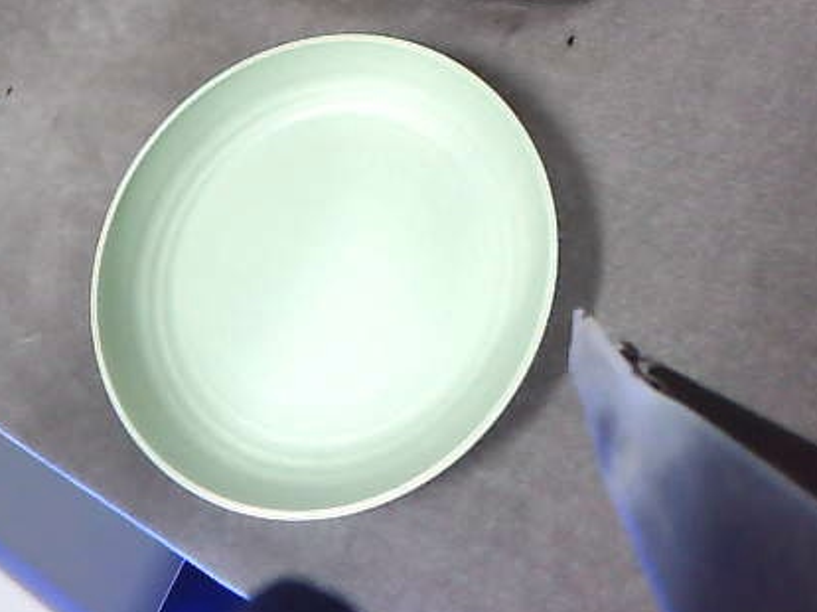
narrower than 300 mm, the plate?
yep

